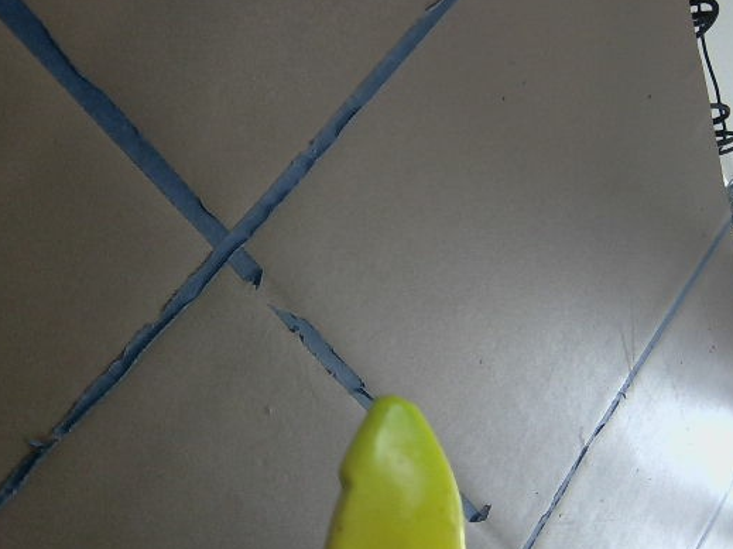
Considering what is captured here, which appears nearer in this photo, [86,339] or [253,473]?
[86,339]

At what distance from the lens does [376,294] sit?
14.12 inches

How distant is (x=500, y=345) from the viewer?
1.466 ft

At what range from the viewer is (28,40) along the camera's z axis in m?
0.22

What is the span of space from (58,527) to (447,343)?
0.23m

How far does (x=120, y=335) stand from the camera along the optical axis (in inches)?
10.46

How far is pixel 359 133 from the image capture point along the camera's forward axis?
0.33 metres

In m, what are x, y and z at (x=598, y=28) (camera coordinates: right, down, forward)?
(0.153, -0.162, 0.439)

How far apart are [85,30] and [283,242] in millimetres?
122

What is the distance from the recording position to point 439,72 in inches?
13.88

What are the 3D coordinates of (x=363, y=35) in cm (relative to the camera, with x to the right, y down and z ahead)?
(-0.1, -11.4, 31.4)

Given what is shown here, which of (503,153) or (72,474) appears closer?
(72,474)

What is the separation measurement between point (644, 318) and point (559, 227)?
0.582 ft

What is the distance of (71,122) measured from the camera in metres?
0.23

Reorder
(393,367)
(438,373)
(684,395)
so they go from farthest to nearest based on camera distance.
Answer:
(684,395) → (438,373) → (393,367)

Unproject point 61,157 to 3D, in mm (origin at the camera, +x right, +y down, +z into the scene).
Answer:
(-111, -43, 236)

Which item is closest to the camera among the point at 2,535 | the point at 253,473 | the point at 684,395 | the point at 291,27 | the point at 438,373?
the point at 2,535

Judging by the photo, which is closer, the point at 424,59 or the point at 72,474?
the point at 72,474

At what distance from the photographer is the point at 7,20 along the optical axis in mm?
215

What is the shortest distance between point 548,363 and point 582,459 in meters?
0.13

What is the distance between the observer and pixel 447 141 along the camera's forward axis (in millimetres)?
368

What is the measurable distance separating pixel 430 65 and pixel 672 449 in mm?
545

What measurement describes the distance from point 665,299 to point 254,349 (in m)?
0.43
